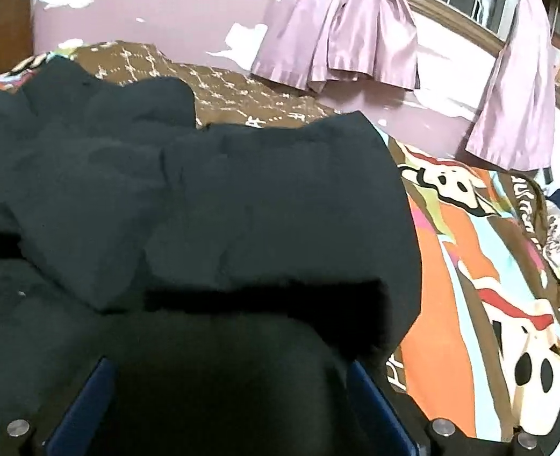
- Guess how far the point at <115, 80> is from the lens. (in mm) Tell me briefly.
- Estimated at 617 millimeters.
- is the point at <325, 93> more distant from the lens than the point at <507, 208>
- Yes.
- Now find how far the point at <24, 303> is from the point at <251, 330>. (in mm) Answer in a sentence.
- It's about 110 millimeters.
